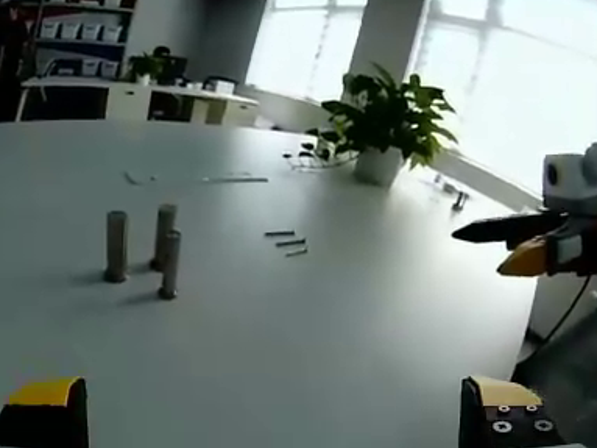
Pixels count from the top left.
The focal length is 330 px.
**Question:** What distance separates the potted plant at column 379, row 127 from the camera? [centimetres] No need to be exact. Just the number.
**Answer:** 89

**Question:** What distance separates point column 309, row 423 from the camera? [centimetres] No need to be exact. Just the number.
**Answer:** 20

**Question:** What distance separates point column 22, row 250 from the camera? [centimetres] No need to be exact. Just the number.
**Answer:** 25

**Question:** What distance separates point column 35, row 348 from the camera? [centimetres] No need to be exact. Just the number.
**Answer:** 17

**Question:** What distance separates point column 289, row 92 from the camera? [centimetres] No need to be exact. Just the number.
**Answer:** 369

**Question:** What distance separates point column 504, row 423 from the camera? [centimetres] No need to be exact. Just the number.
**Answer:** 7

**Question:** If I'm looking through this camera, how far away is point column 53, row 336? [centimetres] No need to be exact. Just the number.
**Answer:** 19

